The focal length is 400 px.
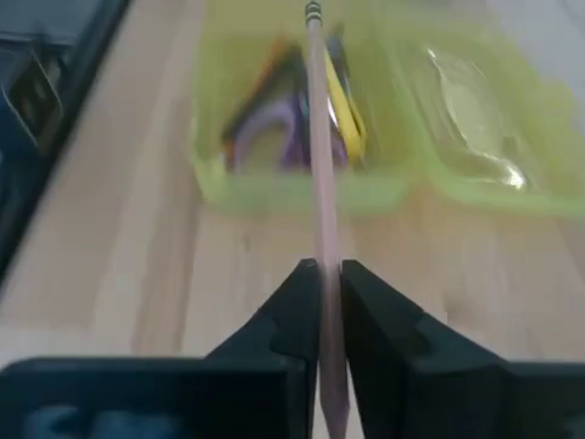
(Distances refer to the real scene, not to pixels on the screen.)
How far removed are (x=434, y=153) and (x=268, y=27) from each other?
0.624 feet

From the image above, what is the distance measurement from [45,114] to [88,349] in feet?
0.50

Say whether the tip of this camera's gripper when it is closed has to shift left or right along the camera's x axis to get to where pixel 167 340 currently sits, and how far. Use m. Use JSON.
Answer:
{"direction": "left", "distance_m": 0.071}

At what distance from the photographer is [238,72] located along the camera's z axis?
1.068 ft

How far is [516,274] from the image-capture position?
23.8 cm

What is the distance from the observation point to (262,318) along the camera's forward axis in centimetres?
7.2

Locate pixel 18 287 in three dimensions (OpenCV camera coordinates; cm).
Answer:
(-14.1, 3.5, 19.9)

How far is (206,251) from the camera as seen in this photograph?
0.22m

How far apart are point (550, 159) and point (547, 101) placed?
0.09 meters

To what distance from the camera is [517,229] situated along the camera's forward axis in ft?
0.85

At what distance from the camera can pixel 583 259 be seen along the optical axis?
0.25m

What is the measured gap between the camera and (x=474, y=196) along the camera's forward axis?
0.27 metres

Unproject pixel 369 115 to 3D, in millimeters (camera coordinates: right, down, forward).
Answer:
(61, -82, 311)

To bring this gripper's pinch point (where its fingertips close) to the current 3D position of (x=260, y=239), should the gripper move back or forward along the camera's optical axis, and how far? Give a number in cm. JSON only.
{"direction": "forward", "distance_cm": 12.4}

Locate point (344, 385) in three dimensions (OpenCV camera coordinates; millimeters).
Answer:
(12, 37, 88)

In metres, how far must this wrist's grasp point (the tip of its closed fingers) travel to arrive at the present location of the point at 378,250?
0.14

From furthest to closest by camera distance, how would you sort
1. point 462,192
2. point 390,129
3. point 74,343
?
point 390,129 → point 462,192 → point 74,343

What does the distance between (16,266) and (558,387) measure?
242mm

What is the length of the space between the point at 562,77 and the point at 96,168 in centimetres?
42.9

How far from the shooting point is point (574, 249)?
256 millimetres

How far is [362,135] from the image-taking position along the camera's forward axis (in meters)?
0.28

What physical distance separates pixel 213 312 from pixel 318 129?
111 mm

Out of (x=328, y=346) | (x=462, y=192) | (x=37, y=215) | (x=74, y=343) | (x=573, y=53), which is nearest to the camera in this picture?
(x=328, y=346)

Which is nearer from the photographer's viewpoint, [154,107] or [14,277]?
[14,277]

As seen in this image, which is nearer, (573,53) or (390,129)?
(390,129)

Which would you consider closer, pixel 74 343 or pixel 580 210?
pixel 74 343

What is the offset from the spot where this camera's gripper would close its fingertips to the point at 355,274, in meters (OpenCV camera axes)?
(0.005, -0.005, -0.014)
